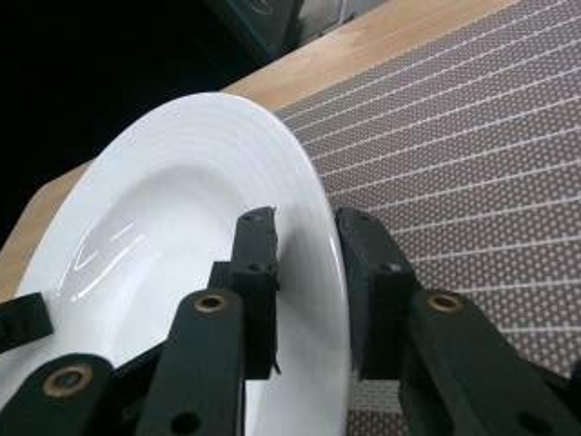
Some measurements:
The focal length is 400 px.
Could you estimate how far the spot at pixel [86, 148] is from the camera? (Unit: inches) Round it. Depth: 49 inches.
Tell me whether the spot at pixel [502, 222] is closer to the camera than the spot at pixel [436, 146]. yes
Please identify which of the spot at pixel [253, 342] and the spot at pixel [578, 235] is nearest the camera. The spot at pixel [253, 342] is nearer the lens.
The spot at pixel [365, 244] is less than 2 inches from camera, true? no
